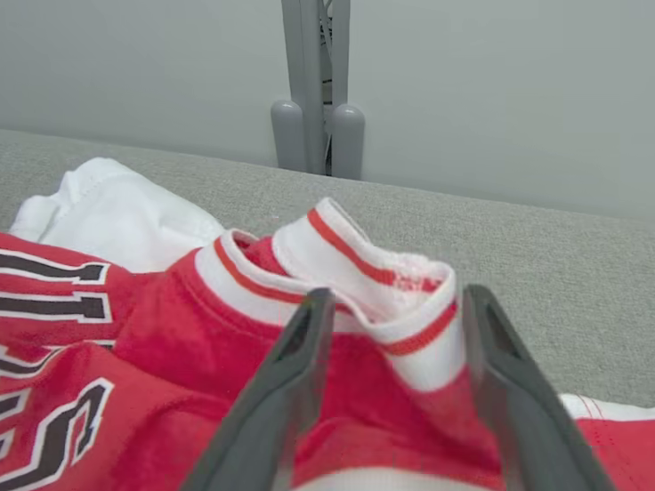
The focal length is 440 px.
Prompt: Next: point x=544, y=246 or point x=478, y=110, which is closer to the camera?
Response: point x=544, y=246

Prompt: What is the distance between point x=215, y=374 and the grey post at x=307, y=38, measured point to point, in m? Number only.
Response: 0.409

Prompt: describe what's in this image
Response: A gripper's two grey fingers are at a red and white jersey with a striped collar, with a white cloth beside it and pale grey panels behind.

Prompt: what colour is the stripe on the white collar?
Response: The stripe on the collar is red.

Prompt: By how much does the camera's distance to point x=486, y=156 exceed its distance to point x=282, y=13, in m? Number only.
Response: 0.080

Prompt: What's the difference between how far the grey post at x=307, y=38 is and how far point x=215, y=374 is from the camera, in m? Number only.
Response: 0.311

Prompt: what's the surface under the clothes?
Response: grey, fabric-like surface

